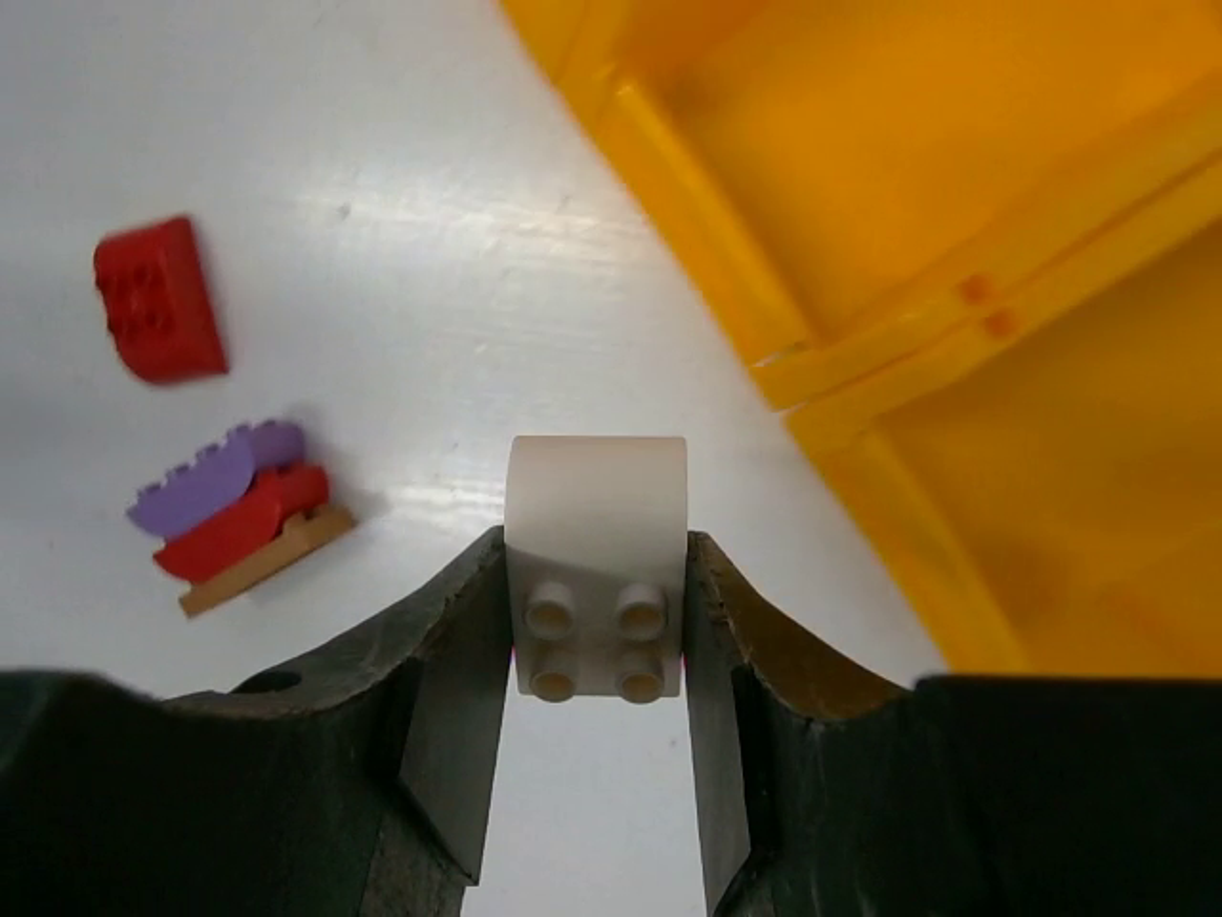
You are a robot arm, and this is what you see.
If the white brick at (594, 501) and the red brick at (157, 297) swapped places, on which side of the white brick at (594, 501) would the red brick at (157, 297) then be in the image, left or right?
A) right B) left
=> A
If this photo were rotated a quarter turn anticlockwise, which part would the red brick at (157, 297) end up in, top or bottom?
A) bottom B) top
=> A
